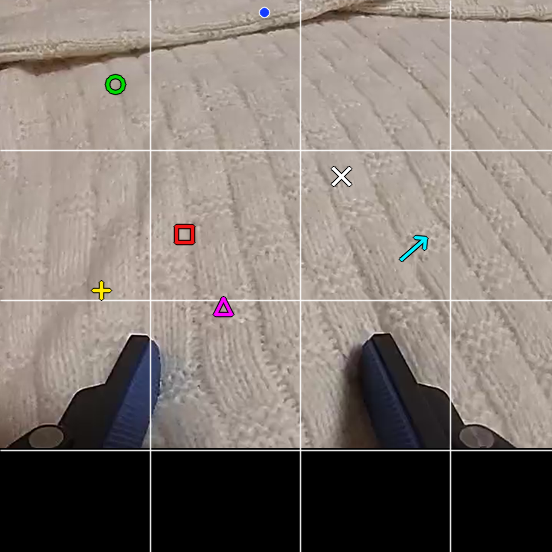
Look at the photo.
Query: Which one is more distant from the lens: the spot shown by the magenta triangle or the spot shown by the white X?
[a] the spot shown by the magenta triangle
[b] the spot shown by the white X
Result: b
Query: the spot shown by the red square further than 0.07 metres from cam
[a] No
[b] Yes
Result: b
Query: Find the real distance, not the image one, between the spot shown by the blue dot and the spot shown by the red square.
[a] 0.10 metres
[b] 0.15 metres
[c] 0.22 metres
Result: b
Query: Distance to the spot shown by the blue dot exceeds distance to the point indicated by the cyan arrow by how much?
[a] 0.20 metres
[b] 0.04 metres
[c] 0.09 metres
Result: c
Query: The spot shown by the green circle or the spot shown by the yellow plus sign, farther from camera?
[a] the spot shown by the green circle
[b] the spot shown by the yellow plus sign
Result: a
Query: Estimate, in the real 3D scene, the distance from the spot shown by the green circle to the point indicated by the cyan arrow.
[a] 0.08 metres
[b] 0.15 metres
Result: b
